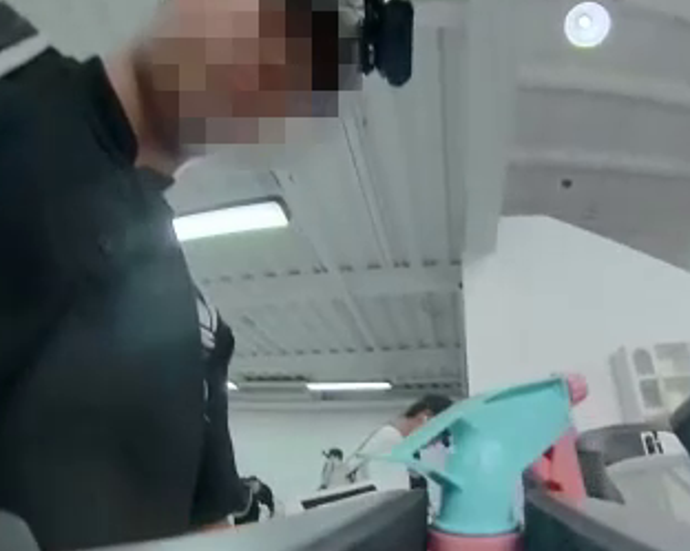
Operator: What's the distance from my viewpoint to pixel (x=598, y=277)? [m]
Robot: 2.559
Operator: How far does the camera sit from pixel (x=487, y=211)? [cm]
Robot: 185.1
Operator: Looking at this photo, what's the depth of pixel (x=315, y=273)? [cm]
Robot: 312.2
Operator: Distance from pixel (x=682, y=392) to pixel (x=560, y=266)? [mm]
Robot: 1615
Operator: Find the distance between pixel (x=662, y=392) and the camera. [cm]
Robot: 167.3
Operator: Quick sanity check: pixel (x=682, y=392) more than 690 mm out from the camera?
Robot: Yes
